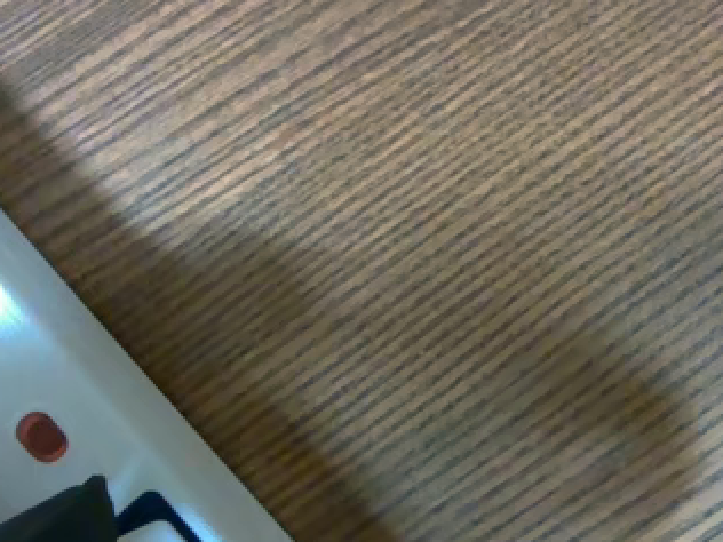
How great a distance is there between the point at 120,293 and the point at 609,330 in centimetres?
8.1

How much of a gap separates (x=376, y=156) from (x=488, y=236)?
2.3 cm

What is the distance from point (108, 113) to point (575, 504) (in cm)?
10.1

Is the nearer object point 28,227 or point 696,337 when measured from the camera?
point 696,337

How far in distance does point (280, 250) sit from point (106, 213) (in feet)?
0.100

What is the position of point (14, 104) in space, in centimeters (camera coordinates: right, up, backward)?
(-5.8, 2.9, -13.5)

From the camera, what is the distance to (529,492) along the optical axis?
0.117m

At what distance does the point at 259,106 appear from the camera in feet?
0.415

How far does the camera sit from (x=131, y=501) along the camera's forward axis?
108 millimetres

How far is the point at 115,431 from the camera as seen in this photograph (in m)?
0.110

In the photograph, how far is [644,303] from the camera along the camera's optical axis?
0.372ft

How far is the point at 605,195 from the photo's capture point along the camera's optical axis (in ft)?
0.376

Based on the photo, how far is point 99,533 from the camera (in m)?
0.098

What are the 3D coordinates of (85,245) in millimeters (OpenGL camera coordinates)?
(-45, 4, -132)

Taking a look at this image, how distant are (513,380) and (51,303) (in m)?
0.072

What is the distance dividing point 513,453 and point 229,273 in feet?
0.180

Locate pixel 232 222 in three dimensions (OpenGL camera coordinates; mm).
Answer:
(-21, 8, -127)

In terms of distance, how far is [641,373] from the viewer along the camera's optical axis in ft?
0.371

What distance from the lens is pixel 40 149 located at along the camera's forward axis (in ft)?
0.440
